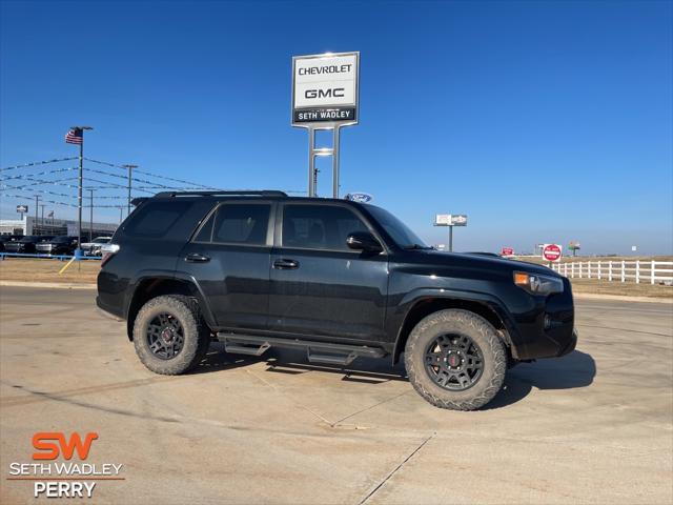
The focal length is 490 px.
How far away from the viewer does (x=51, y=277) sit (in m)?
19.9

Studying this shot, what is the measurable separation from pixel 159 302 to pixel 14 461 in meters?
2.34

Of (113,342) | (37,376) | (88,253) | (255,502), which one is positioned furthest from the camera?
(88,253)

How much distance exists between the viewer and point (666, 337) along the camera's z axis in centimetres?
911

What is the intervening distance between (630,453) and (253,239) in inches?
151

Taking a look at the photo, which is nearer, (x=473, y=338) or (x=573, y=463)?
(x=573, y=463)

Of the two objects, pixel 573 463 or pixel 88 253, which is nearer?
pixel 573 463

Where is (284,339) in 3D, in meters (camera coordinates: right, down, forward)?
(-0.53, 0.89, 5.02)

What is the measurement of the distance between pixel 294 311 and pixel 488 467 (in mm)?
2317

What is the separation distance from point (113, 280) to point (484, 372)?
13.7ft

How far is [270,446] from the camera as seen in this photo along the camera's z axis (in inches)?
141

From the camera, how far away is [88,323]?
892 cm

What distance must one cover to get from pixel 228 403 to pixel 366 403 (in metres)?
1.29

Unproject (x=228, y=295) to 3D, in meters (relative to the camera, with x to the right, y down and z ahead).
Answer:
(-1.14, 0.45, 5.18)

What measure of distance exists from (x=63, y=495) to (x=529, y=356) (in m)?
3.70

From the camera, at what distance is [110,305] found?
18.7 feet

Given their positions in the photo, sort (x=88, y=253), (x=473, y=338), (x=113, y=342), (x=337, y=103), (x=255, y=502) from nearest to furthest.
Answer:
(x=255, y=502) < (x=473, y=338) < (x=113, y=342) < (x=337, y=103) < (x=88, y=253)

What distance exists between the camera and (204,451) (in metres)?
3.47

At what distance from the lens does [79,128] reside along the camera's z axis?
33.8m

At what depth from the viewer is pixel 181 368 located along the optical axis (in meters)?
5.38

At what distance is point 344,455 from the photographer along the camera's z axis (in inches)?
137

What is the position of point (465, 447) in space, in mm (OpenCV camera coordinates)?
(963, 1458, 3662)
